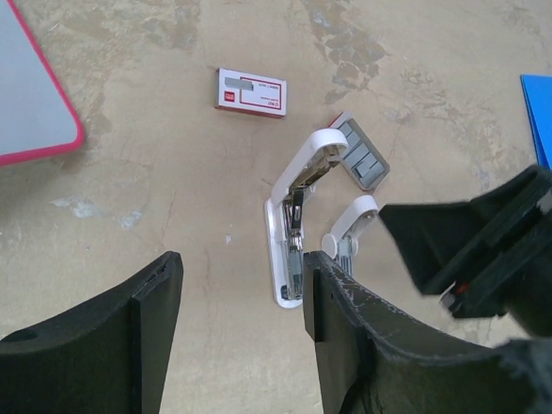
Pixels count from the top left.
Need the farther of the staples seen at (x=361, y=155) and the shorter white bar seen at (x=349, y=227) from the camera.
The staples

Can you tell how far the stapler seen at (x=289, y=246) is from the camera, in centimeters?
Around 36.4 cm

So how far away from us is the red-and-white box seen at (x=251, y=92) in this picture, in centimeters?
Around 38.3 cm

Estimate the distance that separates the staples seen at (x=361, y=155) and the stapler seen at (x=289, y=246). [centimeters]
Around 14.0 cm

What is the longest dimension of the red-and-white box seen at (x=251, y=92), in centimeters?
Around 6.8 cm

